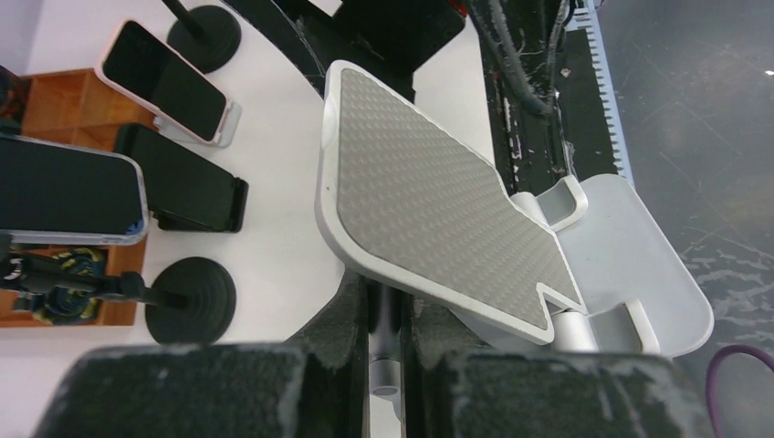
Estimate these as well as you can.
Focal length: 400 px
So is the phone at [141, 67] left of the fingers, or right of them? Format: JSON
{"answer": "left"}

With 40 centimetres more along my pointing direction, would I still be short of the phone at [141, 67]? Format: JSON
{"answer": false}

